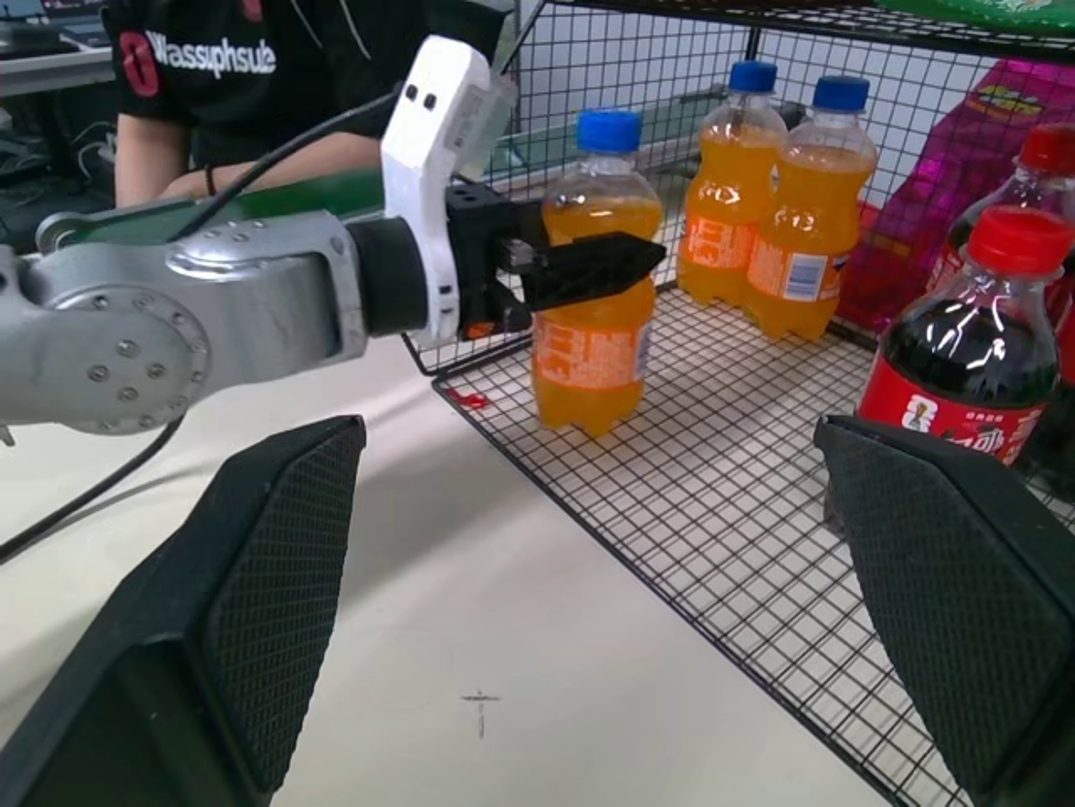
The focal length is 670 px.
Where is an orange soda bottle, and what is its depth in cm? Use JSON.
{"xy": [808, 234], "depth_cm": 40.5}
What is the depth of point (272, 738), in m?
0.069
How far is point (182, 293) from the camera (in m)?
0.210
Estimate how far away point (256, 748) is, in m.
0.066
